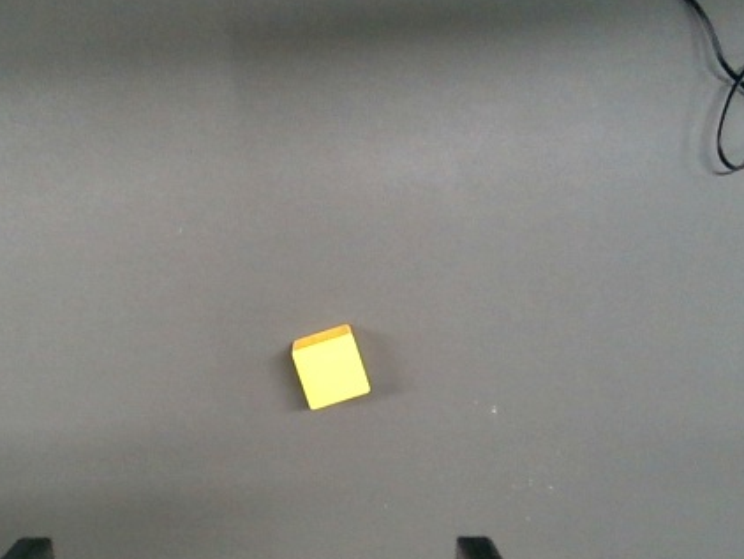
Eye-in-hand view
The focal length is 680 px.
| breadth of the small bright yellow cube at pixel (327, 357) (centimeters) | 5 |
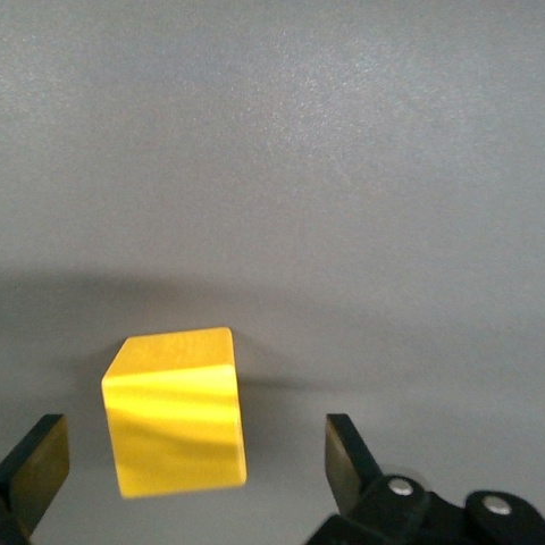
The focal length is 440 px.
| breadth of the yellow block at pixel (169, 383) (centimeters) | 5 |
